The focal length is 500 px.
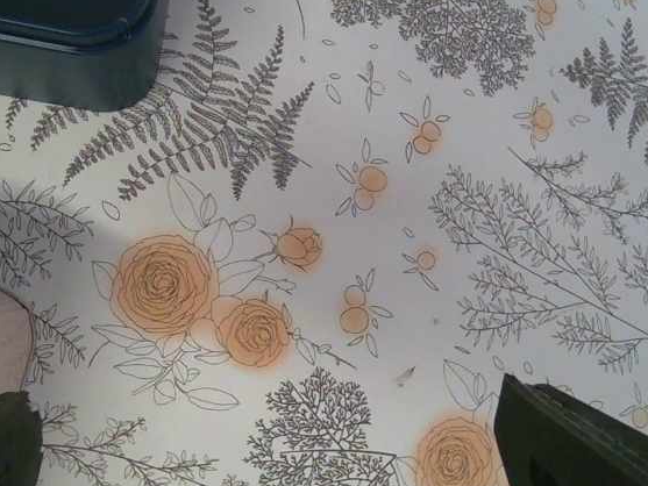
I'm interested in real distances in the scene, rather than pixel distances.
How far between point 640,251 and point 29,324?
280 millimetres

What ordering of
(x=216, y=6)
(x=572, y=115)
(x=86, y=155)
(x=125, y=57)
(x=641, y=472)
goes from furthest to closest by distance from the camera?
1. (x=572, y=115)
2. (x=216, y=6)
3. (x=86, y=155)
4. (x=125, y=57)
5. (x=641, y=472)

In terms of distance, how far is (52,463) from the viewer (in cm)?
17.3

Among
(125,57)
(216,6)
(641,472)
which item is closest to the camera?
(641,472)

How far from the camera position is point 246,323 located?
0.200 metres

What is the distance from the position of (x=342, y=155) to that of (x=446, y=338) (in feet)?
0.303

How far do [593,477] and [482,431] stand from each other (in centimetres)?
16.2

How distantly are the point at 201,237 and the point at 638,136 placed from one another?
226mm

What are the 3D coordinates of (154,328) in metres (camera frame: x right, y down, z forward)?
(-0.066, 0.033, 0.188)

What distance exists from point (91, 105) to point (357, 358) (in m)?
0.147

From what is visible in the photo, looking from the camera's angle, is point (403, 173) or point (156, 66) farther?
point (403, 173)

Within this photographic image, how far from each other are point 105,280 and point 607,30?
0.274 metres

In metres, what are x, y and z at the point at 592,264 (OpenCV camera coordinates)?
(0.128, 0.010, 0.254)

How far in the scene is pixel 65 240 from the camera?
0.593ft

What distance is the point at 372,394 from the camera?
21.4 centimetres

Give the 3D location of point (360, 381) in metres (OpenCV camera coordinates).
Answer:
(0.014, 0.058, 0.212)

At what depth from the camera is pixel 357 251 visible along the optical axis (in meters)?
0.217

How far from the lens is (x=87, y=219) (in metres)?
0.184

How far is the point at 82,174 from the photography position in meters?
0.185

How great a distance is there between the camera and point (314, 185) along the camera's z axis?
0.214 meters

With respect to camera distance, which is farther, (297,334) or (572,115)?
(572,115)

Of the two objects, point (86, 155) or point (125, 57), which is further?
point (86, 155)

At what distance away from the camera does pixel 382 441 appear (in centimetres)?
21.3
